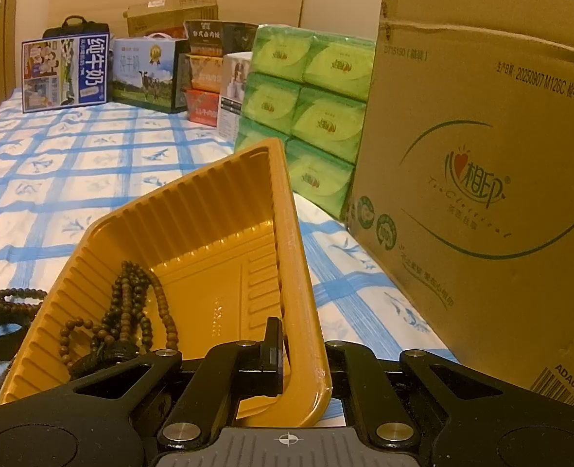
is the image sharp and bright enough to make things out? Yes, it's well lit and mostly clear, though the small print is hard to read.
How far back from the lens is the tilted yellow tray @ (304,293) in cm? Roughly 13.1 cm.
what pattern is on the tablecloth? blue and white checks
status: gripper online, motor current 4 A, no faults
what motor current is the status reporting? 4 A
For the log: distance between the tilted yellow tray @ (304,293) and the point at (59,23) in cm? Close to 196.4 cm.
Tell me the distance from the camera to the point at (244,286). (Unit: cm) Somewhere near 25.7 cm.
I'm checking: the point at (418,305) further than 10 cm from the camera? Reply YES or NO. YES
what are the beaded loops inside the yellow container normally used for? worn as bracelets
